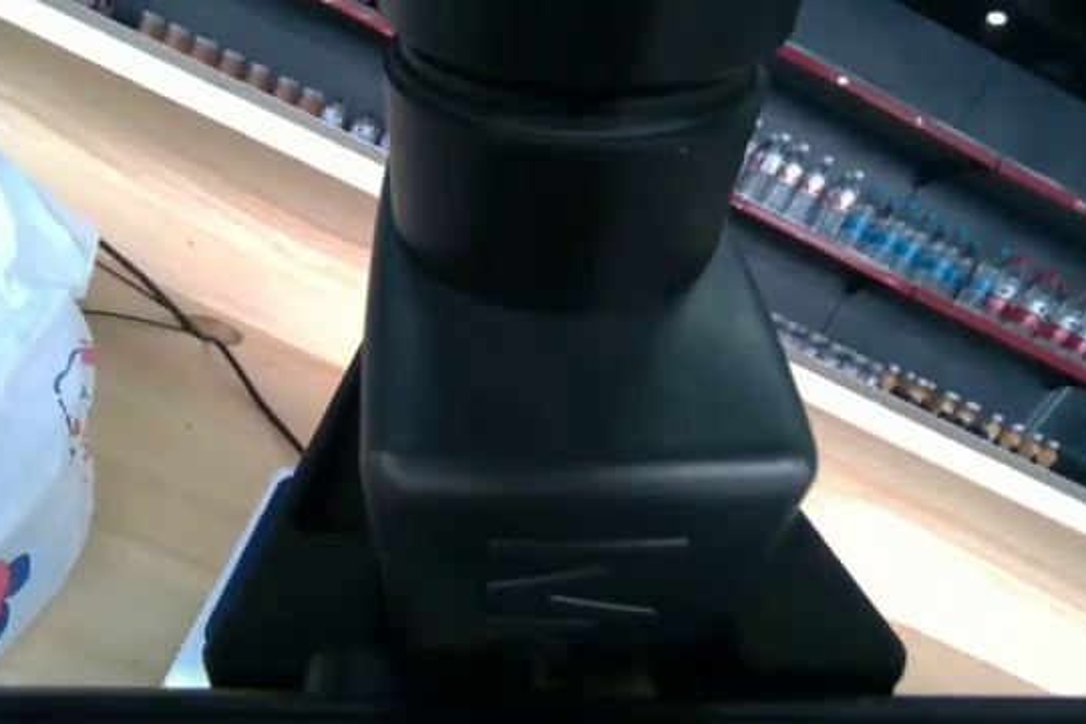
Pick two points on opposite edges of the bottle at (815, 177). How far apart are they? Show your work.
Physical size ≈ 20.4 cm
Edge pixels: (793, 220), (828, 154)
Apparent size = √((828 - 793)² + (220 - 154)²) = 75 px
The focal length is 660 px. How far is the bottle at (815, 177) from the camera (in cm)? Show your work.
Depth = focal length × physical size / apparent size = 660 × 20.4 / 75 = 179.5 cm
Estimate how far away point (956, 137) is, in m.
1.646
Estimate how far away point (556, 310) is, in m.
0.063
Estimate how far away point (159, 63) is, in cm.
39.8
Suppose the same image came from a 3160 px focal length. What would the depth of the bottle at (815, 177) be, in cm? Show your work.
Depth = focal length × physical size / apparent size = 3160 × 20.4 / 75 = 859.5 cm
